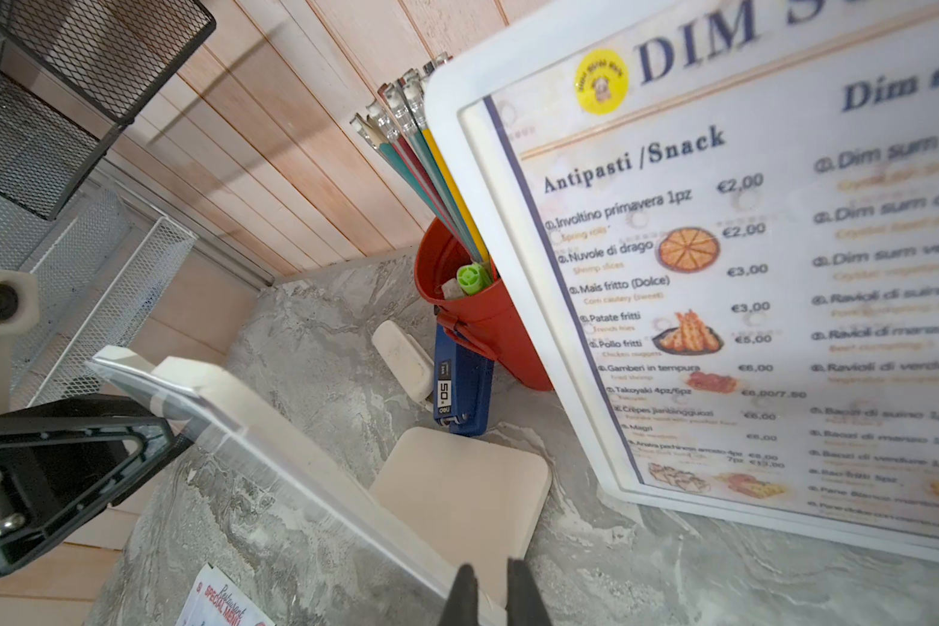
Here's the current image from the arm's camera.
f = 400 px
Prompt: Please estimate how far the Dim Sum Inn menu located at (809,179) lies ahead of the gripper tips along its pointing axis. Answer in meters. Round it.
Response: 0.04 m

Prompt: Which way is the Dim Sum Inn menu located at (809,179) from the gripper, left or right?
Response: Right

Prompt: The red pencil cup located at (480,322) right of the gripper? (Y/N)
Response: N

Prompt: Give me the depth of the red pencil cup located at (480,322). Answer in meters. Round it.
Response: 0.24 m

